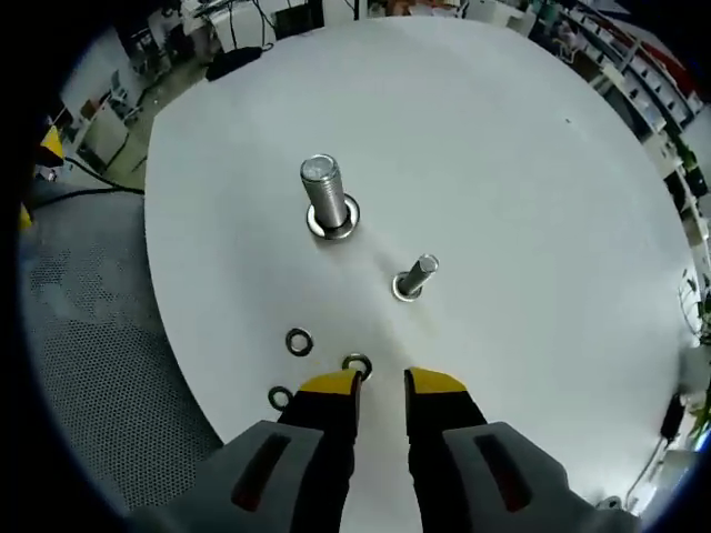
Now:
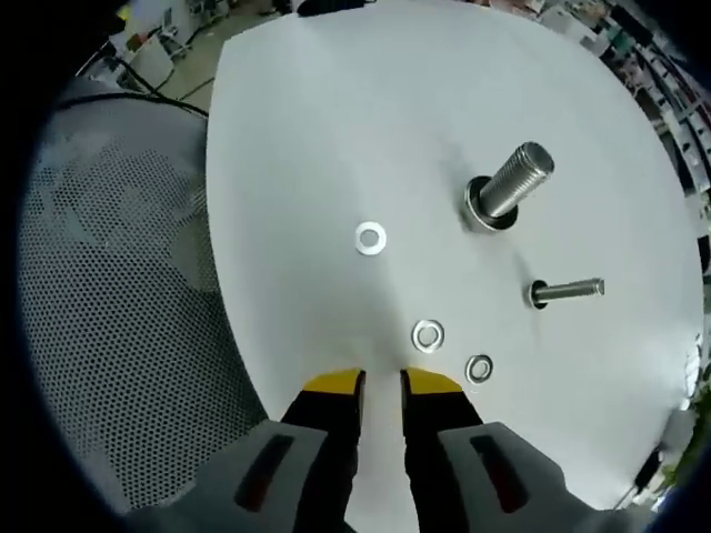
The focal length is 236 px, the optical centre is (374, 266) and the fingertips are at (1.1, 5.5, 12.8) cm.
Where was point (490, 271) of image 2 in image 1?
[348, 275]
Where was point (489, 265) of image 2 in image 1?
[348, 271]
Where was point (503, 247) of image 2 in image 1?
[361, 250]
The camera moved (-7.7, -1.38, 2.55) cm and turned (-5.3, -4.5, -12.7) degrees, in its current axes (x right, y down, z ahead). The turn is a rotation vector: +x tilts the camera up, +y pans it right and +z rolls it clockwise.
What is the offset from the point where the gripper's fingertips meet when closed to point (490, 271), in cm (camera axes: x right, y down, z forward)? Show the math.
Match in image 1: (348, 275)
Lens distortion: too large to triangulate
Depth by eye ≈ 13.6 cm
Right of the camera ≈ 7.3 cm
Down from the camera ≈ 0.3 cm
From the fingertips = (right, down, depth) − fingertips = (7.3, 0.3, 13.6) − (1.1, 5.5, 12.8) = (6.2, -5.2, 0.8) cm
Between the fingers? no
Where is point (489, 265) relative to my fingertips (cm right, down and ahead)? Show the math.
Match in image 1: (348, 271)
Lens distortion: too large to triangulate
Depth by eye ≈ 13.7 cm
Right of the camera ≈ 7.3 cm
Down from the camera ≈ -0.1 cm
From the fingertips = (right, down, depth) − fingertips = (7.3, -0.1, 13.7) − (1.1, 5.5, 12.8) = (6.2, -5.6, 0.9) cm
Between the fingers? no
